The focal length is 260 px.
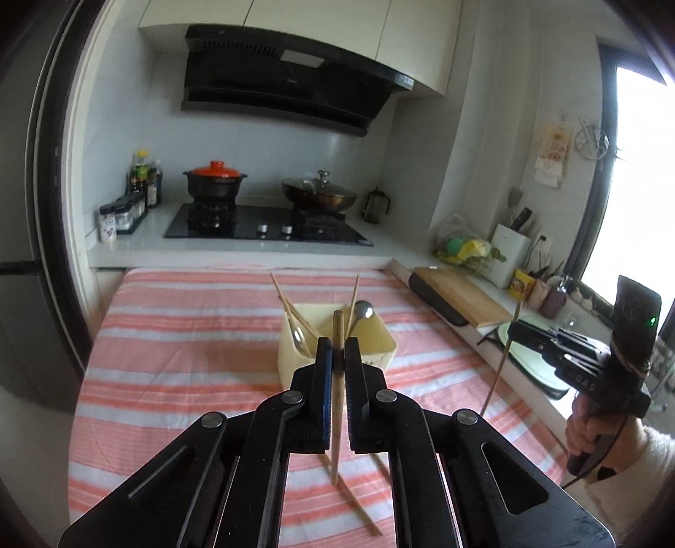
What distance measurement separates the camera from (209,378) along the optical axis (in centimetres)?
37.4

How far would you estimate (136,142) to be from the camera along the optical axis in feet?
2.45

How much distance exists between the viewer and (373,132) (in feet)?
4.03

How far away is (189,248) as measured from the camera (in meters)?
0.64

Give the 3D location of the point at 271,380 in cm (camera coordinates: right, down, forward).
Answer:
(-10.9, 17.3, 41.2)

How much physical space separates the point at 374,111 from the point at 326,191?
0.52 m

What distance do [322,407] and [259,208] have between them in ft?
3.79

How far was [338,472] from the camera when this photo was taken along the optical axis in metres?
0.29

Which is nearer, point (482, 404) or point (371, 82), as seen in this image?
point (482, 404)

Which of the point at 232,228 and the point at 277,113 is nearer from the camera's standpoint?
the point at 232,228

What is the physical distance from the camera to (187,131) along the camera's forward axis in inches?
34.88

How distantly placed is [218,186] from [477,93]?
112.3cm

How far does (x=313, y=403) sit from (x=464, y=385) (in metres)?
0.54

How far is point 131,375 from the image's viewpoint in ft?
1.03

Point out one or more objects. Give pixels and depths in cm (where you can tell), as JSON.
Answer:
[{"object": "wooden chopstick", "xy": [336, 405]}, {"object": "pink-and-white striped cloth", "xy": [190, 358], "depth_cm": 39.6}, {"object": "metal spoon", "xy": [362, 311], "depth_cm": 44.9}, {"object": "cream utensil holder", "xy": [382, 352]}]

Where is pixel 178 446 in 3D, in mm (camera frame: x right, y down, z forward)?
(-43, 45, 50)

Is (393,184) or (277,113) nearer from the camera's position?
(277,113)

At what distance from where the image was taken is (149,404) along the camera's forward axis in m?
0.29
